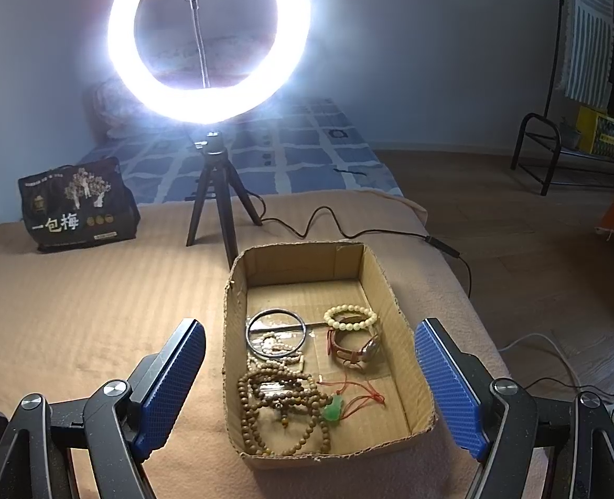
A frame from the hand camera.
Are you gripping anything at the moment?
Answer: No, nothing is being gripped.
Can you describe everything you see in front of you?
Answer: An open cardboard box holding beaded jewelry, bangles, a watch and a green pendant on a red cord sits on a tan cloth. Behind it are a lit ring light on a black tripod and a black printed bag. Further back there is a bed with blue patterned bedding, and a dark metal rack stands on the floor to the right.
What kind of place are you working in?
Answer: I'm in what looks like a bedroom, with a tan cloth-covered surface in front of me.
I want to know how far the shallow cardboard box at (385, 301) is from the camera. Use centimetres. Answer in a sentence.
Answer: The z-distance from the camera to the shallow cardboard box at (385, 301) is 35.7 centimetres.
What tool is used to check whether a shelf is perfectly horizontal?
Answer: A spirit level
